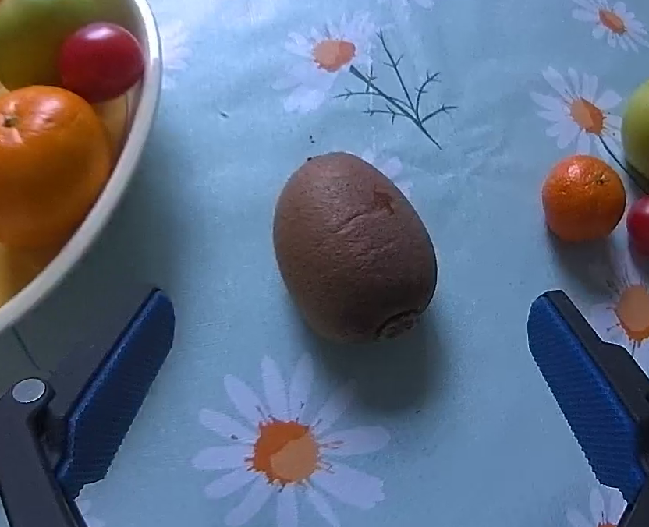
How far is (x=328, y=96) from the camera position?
19.8cm

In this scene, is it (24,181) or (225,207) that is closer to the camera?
(24,181)

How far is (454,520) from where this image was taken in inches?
5.77

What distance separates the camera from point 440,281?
0.175 meters

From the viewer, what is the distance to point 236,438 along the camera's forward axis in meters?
0.152

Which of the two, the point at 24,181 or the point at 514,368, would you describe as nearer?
the point at 24,181

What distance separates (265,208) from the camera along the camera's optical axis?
0.589 feet

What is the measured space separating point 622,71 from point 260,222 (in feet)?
0.721

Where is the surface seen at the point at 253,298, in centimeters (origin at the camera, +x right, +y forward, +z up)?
(-2.5, 16.8, -1.3)

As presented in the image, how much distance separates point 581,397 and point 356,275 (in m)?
0.073

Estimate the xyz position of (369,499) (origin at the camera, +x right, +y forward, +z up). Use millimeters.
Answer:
(14, 148, -81)

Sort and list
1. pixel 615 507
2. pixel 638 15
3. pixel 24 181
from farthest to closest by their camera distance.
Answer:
pixel 638 15 → pixel 615 507 → pixel 24 181

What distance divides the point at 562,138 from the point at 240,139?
148 mm

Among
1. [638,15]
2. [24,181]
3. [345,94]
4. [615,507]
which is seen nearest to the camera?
[24,181]

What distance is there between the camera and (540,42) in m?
0.222

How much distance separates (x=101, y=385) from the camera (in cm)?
7.7

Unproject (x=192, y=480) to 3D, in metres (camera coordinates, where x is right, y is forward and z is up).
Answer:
(-0.044, 0.146, -0.075)

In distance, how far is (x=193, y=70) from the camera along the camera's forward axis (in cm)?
19.7

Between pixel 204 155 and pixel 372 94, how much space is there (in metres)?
0.078

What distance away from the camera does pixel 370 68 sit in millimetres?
205

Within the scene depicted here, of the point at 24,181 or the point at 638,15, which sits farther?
the point at 638,15

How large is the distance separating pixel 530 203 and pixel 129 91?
16.7 cm

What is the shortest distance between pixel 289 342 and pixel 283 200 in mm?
49
